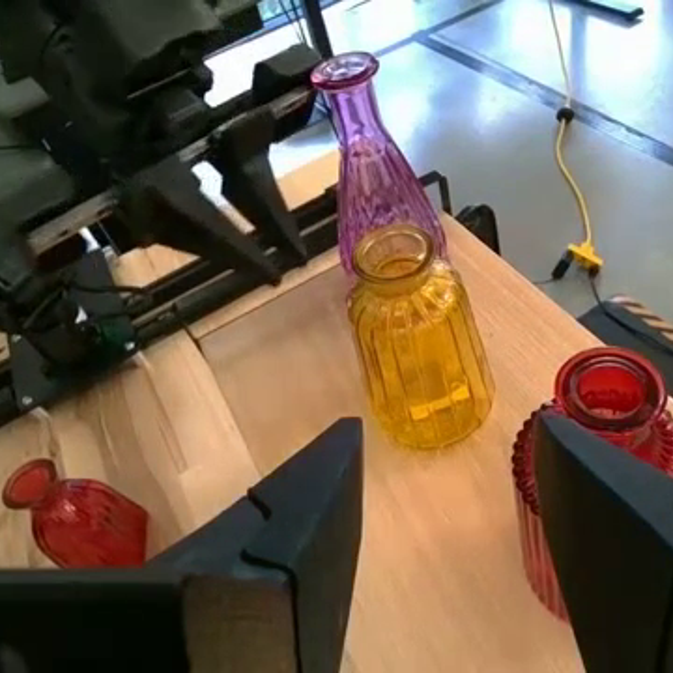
Input: If a robot that mixes up left and right were told to grab the one on the right in this view, which of the pink vase seen at (378, 193) or the red vase seen at (88, 522) would it grab?
Output: the red vase
Input: Would it be wrong to say the red vase seen at (88, 522) is in the left half of the picture?
Output: no
Input: A robot must accept the correct claim about distance to the camera. Which does it accept: the yellow vase seen at (425, 367) is nearer or the red vase seen at (88, 522) is nearer?
Output: the yellow vase is nearer
Input: Pulled directly away from the camera, would the yellow vase seen at (425, 367) lead the way ahead of the red vase seen at (88, 522)?
Output: no
